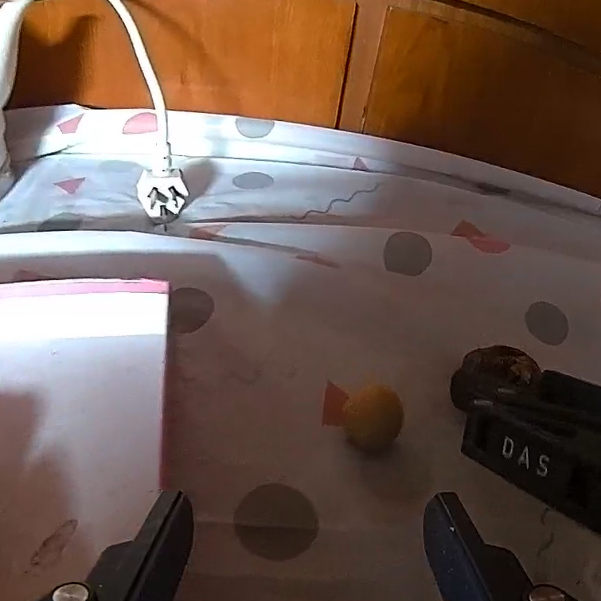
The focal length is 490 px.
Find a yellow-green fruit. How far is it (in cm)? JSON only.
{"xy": [374, 410], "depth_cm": 19.5}
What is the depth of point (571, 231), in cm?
36.5
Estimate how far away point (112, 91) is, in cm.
35.4
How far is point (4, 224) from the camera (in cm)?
27.6
